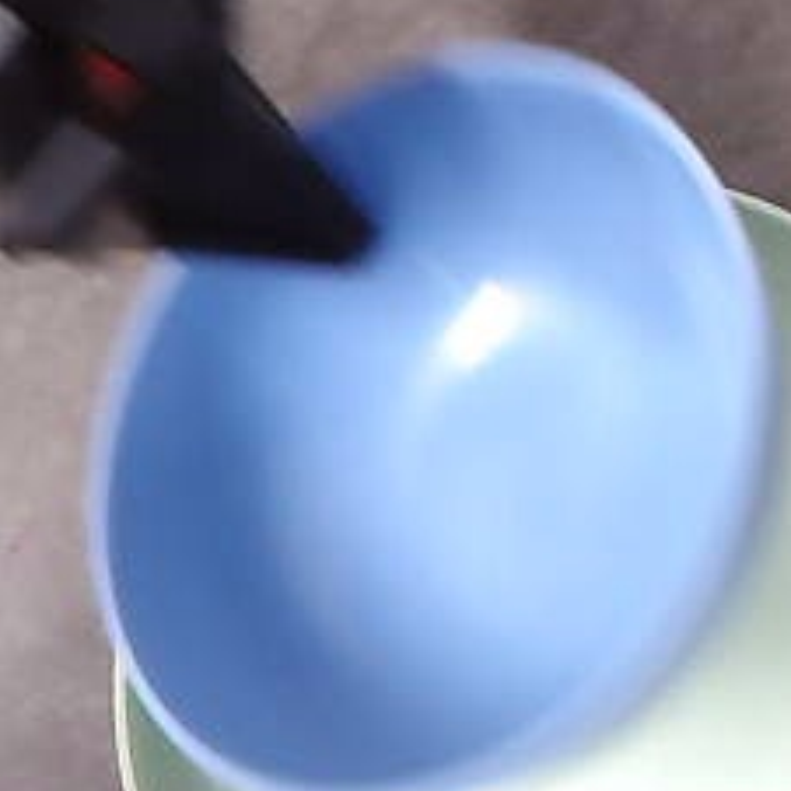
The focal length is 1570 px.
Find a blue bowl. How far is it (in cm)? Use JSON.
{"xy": [428, 498], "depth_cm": 32.9}
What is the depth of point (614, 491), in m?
0.311
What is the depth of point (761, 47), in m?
0.393
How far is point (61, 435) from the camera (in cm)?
43.7
